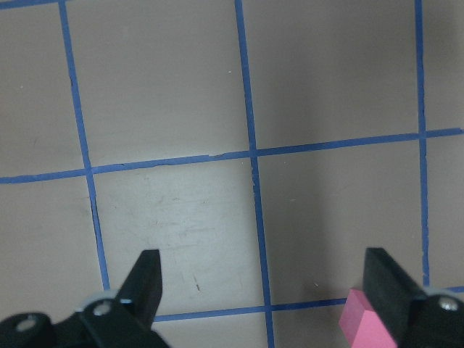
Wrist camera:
The fingertips would draw even with the pink cube at pixel (370,330) after a forward move of 247 mm.
In the plane normal to the approach direction, the tool must move to align with the pink cube at pixel (370,330) by 156 mm to the right and 223 mm down.
